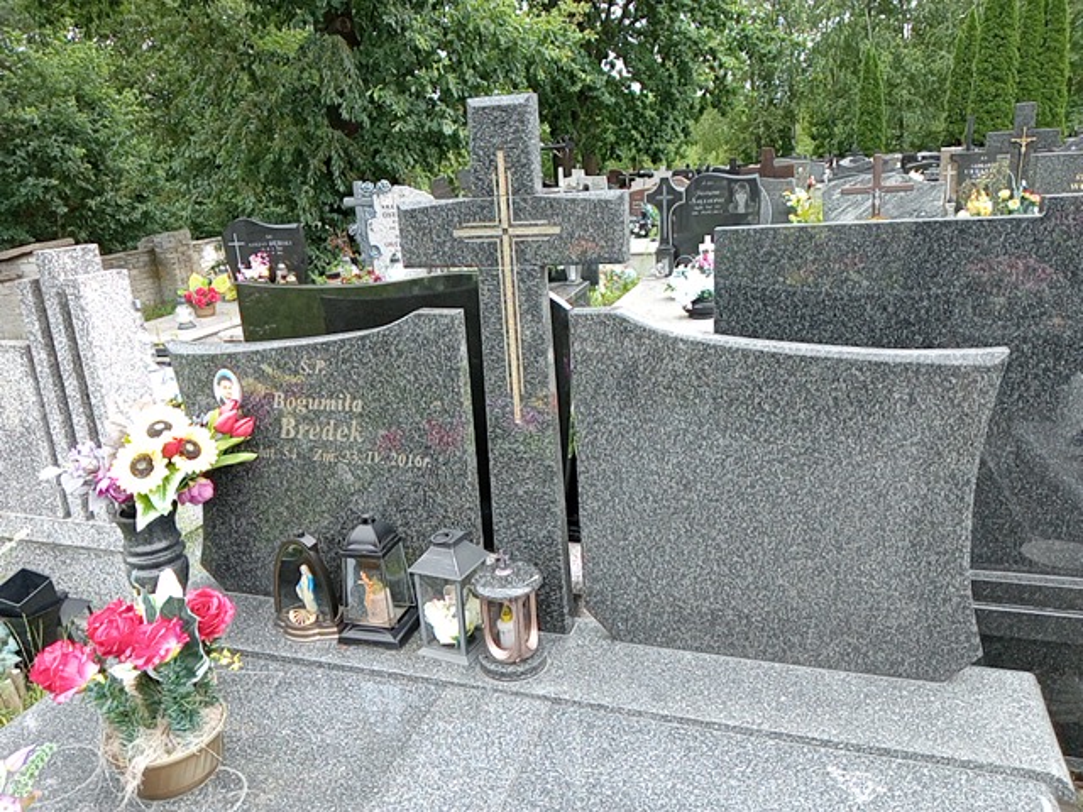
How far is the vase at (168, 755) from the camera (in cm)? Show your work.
Opposite edges: (102, 750), (225, 726)
Real size ≈ 23.4 cm
Apparent size = √((225 - 102)² + (750 - 726)²) = 125 px
Focal length ≈ 880 px
Distance from the camera = focal length · real size / apparent size = 880 · 23.4 / 125 = 164.7 cm
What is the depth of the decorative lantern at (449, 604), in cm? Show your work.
Opposite edges: (454, 529), (437, 659)
Real size ≈ 29.1 cm
Apparent size = √((454 - 437)² + (659 - 529)²) = 131 px
Distance from the camera = focal length · real size / apparent size = 880 · 29.1 / 131 = 195.5 cm
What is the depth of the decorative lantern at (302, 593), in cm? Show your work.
Opposite edges: (291, 537), (314, 640)
Real size ≈ 24.7 cm
Apparent size = √((314 - 291)² + (640 - 537)²) = 106 px
Distance from the camera = focal length · real size / apparent size = 880 · 24.7 / 106 = 205.1 cm
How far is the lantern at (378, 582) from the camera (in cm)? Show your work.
Opposite edges: (380, 518), (378, 646)
Real size ≈ 29.5 cm
Apparent size = √((380 - 378)² + (646 - 518)²) = 128 px
Distance from the camera = focal length · real size / apparent size = 880 · 29.5 / 128 = 202.8 cm
